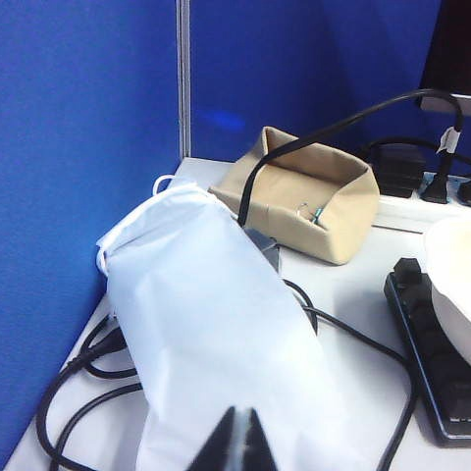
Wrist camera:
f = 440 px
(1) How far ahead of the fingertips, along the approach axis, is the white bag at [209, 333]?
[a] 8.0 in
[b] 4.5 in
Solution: [b] 4.5 in
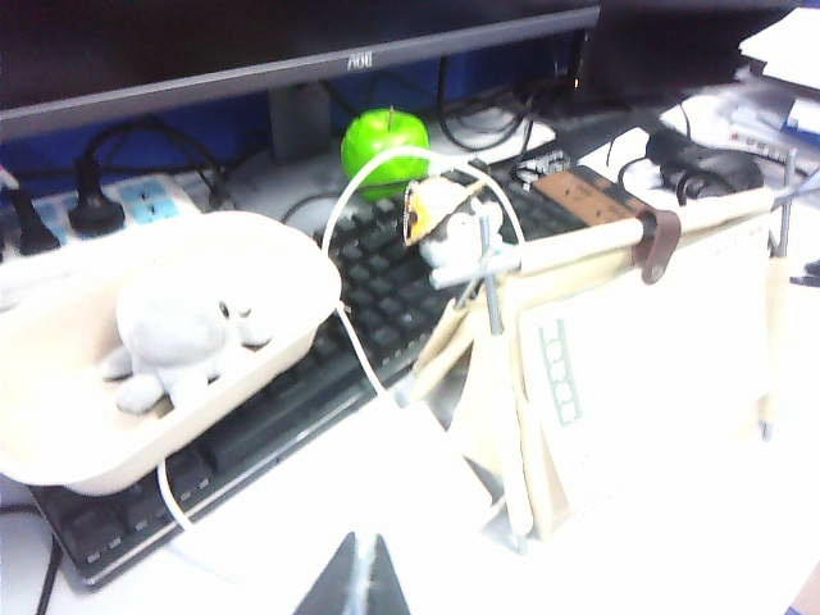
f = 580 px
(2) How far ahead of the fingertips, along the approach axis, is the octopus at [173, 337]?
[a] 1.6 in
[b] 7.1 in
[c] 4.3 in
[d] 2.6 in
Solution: [b] 7.1 in
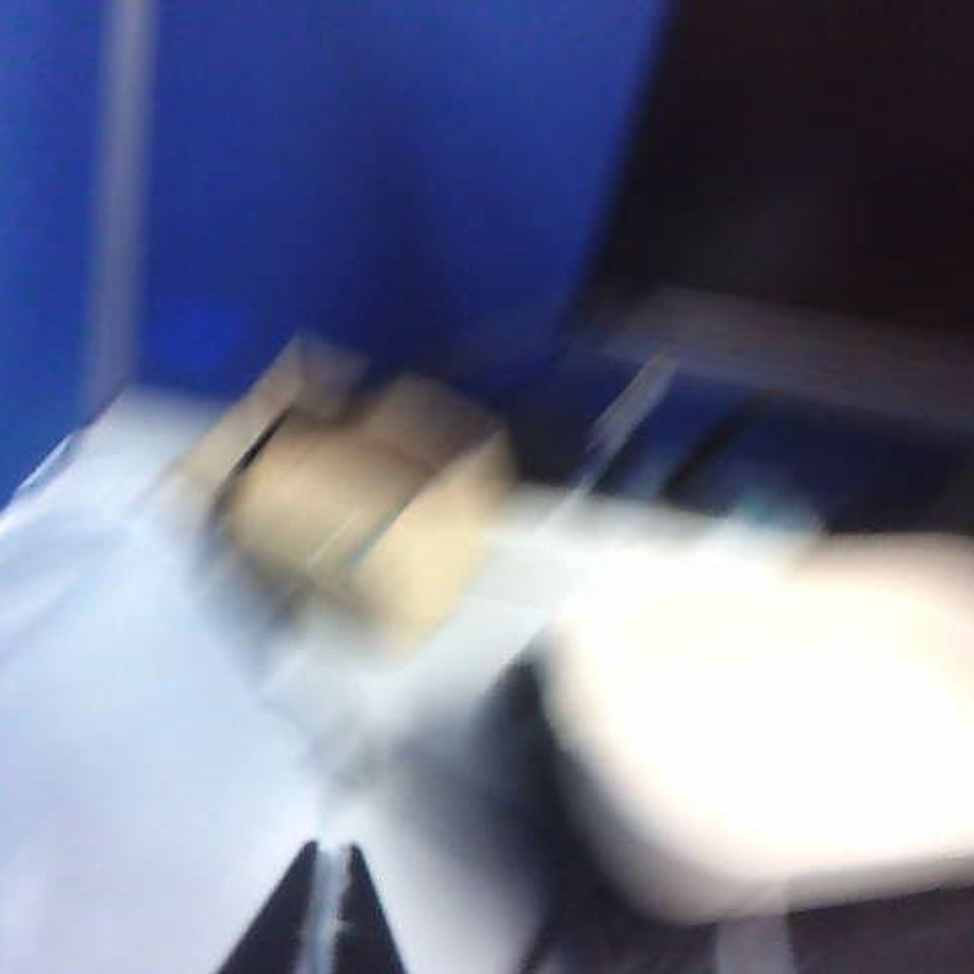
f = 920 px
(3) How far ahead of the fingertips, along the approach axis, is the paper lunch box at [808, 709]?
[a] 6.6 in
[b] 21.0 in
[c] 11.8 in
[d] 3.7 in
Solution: [a] 6.6 in
